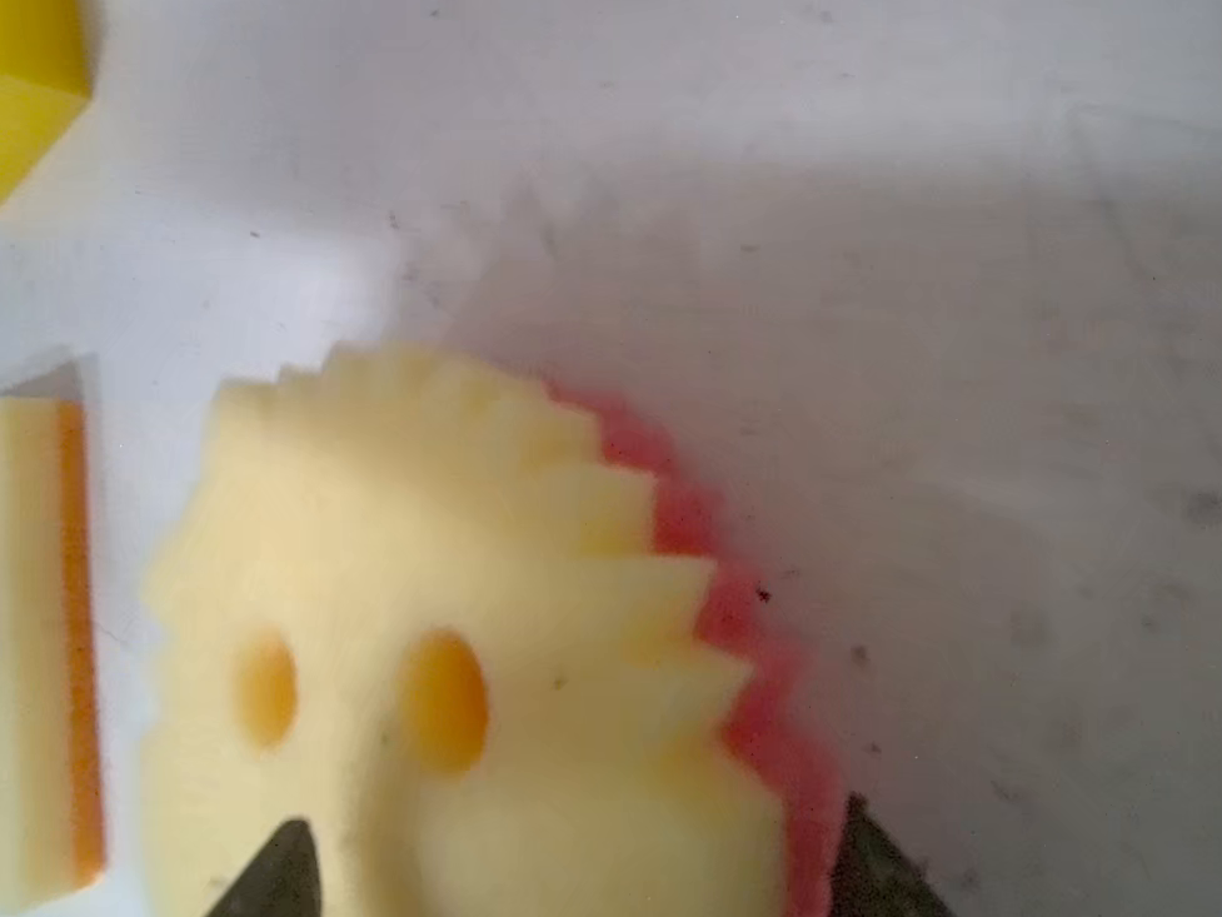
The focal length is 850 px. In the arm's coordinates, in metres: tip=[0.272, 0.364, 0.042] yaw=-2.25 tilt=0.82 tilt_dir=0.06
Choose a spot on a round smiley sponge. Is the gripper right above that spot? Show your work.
Round smiley sponge: pixel (475, 668)
Spot straight below the gripper: (568, 860)
Offset right in the image ~ -0.013 m
Offset up in the image ~ 0.018 m
Image right, in the arm's axes = (cos(yaw), sin(yaw)) = (cos(-2.25), sin(-2.25)) = (-0.628, -0.778)
Image up, in the arm's axes = (-sin(yaw), cos(yaw)) = (0.778, -0.628)
Move = offset right * image right + offset up * image up = -0.013 * (-0.628, -0.778) + 0.018 * (0.778, -0.628) = (0.022, -0.001) m
Target = tip + move = (0.272, 0.364) + (0.022, -0.001) = (0.294, 0.363) m
Distance to move = sqrt(0.022**2 + (-0.001)**2) = 0.022 m
Lined up (within 0.02 m)? 0.022 >= 0.02, so no
